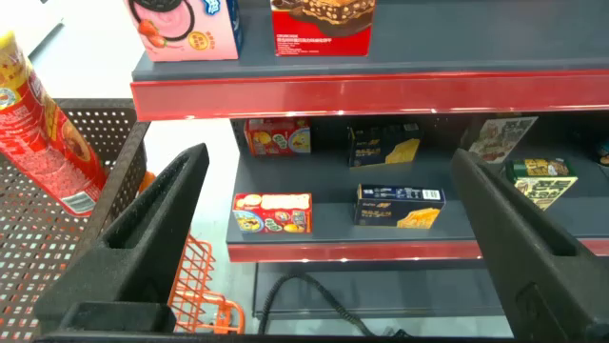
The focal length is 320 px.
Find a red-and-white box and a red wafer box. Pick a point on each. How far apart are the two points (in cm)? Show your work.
Red-and-white box: at (322, 28), depth ≈ 28.6 cm
Red wafer box: at (269, 213), depth ≈ 57.4 cm
Offset across the image ≈ 22.0 cm
Depth offset = 57.4 − 28.6 = 28.8 cm
Total distance = √(offset across the image² + depth offset²) = √(22.0² + 28.8²) = 36.2 cm
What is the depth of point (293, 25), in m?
0.28
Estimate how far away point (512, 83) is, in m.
0.30
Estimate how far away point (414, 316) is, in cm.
90.8
